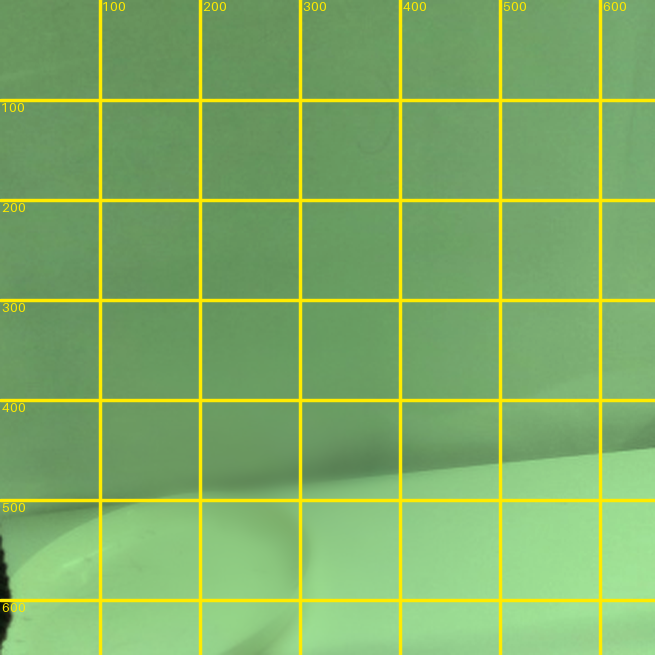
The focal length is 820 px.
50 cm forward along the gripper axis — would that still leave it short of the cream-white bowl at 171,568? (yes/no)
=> no
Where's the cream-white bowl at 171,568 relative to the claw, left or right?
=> left
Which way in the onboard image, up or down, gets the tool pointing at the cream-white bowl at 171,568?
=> down
